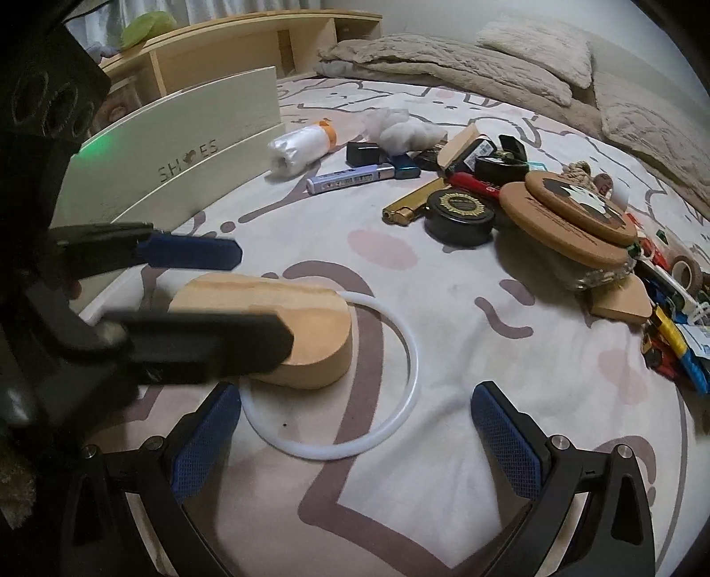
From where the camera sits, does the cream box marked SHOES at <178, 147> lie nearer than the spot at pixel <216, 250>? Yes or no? No.
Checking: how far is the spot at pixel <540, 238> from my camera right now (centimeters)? 11.5
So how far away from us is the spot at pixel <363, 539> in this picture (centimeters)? 6.8
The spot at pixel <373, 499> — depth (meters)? 0.078
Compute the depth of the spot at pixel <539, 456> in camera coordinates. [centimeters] 5.8
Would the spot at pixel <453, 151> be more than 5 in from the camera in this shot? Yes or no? Yes.
